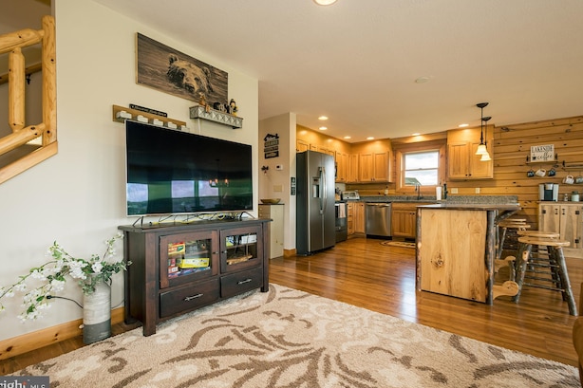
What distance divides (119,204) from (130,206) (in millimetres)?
263

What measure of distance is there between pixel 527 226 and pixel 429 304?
2.44 metres

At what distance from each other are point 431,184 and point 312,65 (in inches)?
193

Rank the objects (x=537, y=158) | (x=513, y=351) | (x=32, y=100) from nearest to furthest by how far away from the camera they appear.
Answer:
(x=513, y=351) < (x=32, y=100) < (x=537, y=158)

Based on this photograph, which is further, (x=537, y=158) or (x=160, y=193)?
(x=537, y=158)

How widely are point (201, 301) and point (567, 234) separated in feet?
19.9

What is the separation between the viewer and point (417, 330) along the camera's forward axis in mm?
2036

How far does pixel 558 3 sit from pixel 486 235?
6.36 ft

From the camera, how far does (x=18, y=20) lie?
2.40 metres

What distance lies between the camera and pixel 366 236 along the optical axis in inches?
271

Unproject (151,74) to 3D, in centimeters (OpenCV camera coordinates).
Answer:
(-128, -109, 242)

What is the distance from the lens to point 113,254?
81.3 inches

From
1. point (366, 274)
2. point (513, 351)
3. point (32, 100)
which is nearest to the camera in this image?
point (513, 351)

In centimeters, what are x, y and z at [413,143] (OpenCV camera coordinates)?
(306, -127, 676)

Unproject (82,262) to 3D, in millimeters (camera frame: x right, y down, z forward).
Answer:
(-1453, 474, 1829)

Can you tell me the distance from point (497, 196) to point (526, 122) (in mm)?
1560

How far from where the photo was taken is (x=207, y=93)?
287cm

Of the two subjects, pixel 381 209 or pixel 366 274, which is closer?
pixel 366 274

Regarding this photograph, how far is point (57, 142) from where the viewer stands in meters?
1.90

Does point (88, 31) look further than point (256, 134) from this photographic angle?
No

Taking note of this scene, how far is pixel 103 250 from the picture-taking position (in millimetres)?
2111

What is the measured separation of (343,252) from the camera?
4.95 m

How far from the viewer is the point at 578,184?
5.01 meters
